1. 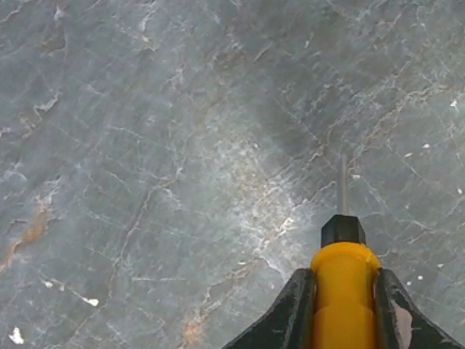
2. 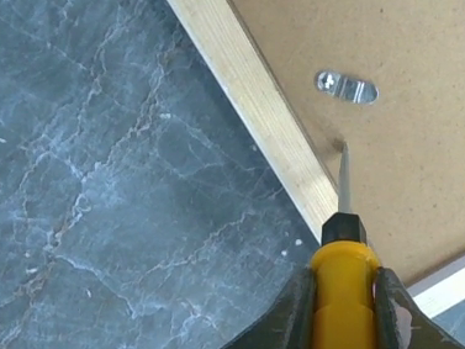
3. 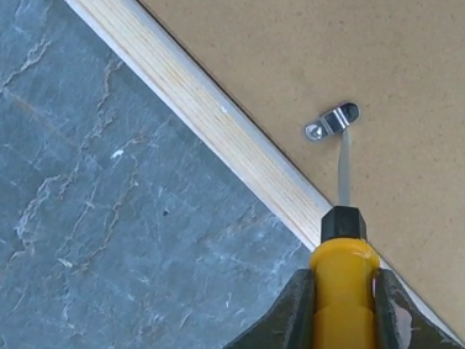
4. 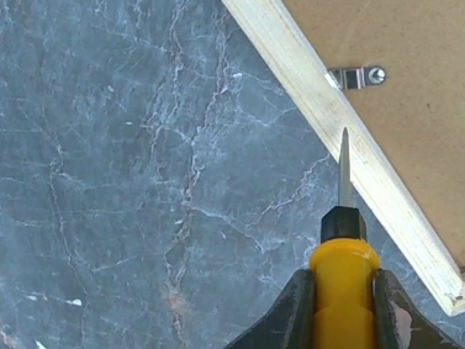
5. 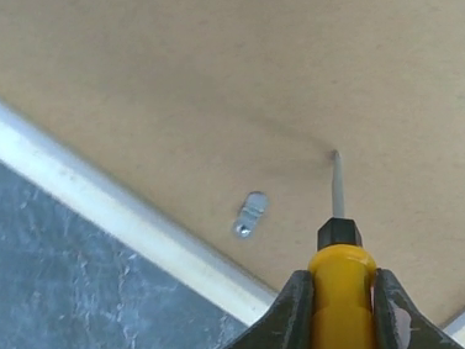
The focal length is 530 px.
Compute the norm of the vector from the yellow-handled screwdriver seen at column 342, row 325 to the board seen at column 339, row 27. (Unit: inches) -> I'd say 4.2 inches.
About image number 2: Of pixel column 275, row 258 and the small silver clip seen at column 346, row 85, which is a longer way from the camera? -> Pixel column 275, row 258 is deeper.
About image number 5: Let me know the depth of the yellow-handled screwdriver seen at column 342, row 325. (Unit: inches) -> The depth is 4.4 inches.
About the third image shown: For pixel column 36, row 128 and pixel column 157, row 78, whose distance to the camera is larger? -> Looks like pixel column 36, row 128.
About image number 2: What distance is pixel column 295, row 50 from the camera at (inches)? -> Looks like 7.3 inches.
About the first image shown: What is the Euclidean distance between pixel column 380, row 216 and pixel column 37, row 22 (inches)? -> Roughly 7.6 inches in a straight line.
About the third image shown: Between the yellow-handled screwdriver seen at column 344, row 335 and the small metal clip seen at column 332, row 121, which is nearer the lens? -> I'd say the yellow-handled screwdriver.
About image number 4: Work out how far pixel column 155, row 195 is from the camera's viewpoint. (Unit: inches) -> Roughly 10.3 inches from the viewpoint.
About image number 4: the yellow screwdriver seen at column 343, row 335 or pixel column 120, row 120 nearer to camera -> The yellow screwdriver seen at column 343, row 335, I think.
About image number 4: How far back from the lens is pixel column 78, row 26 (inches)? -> Estimated at 9.2 inches.
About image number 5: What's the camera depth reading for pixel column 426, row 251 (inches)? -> 8.1 inches or so.
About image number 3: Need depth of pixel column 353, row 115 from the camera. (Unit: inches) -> About 7.6 inches from the camera.
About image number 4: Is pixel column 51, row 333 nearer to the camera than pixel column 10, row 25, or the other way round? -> Pretty sure it's pixel column 10, row 25.
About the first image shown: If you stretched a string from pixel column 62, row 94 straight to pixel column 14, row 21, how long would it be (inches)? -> About 1.5 inches, straight-line.
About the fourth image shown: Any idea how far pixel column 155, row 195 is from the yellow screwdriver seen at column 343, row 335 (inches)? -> approx 6.4 inches
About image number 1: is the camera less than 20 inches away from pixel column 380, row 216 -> yes
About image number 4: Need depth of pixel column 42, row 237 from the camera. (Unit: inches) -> Depth: 11.5 inches.
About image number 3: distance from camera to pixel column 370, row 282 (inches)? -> I'd say 5.0 inches.
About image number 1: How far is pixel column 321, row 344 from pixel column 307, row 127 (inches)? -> Straight line: 7.1 inches.
